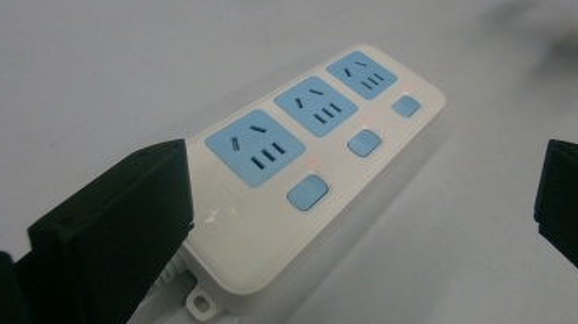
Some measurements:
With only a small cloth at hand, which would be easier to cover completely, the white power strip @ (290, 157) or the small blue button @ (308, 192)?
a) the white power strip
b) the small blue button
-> b) the small blue button
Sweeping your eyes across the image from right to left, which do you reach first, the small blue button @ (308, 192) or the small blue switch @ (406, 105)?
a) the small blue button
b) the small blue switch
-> b) the small blue switch
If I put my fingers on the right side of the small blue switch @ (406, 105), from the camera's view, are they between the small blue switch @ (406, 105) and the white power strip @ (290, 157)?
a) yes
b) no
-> b) no
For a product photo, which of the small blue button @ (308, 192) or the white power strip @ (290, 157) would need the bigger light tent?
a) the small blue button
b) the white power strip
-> b) the white power strip
